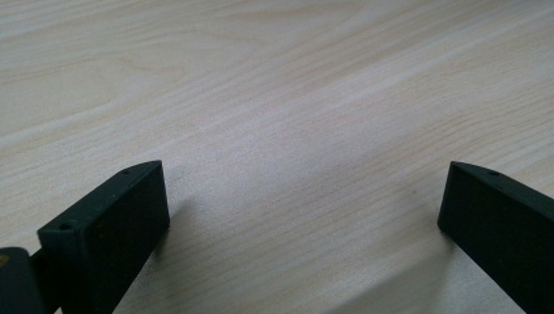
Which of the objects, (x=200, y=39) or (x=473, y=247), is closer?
(x=473, y=247)

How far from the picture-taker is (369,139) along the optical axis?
151 millimetres

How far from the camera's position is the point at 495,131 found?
153mm

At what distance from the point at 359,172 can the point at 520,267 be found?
0.244ft

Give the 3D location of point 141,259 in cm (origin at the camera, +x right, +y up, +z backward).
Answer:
(-4.1, -3.1, -8.5)

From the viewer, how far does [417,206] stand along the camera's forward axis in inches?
5.28

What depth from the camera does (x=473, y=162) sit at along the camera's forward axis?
146 millimetres

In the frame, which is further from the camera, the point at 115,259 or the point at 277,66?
the point at 277,66

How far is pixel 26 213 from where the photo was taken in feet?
0.438

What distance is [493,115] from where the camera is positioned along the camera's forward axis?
15.8 cm

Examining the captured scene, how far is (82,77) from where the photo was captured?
0.170m

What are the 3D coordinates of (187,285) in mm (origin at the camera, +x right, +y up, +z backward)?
(-38, -54, -119)

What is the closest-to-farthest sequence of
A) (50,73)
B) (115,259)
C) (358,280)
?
(115,259) < (358,280) < (50,73)

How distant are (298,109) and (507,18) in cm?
16.4

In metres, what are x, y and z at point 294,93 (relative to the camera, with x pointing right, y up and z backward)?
(0.010, 0.037, -0.164)

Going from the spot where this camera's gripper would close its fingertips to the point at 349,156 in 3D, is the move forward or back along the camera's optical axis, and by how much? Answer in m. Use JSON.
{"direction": "forward", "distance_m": 0.031}

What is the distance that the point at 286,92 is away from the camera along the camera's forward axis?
0.164 meters

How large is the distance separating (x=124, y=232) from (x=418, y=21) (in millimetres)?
212

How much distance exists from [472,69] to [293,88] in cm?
11.3

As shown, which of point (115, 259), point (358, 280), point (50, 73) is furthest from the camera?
point (50, 73)

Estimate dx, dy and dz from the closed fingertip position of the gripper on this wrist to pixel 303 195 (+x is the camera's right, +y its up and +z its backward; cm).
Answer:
(0.3, -1.1, -2.3)

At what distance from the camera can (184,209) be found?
0.133 m

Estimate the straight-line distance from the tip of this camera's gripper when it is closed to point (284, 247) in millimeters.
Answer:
35

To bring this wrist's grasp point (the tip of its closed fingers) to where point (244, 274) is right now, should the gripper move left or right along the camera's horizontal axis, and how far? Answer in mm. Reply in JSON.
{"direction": "left", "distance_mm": 23}

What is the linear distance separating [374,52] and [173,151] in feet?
0.444

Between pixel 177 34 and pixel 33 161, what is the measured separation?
110 mm
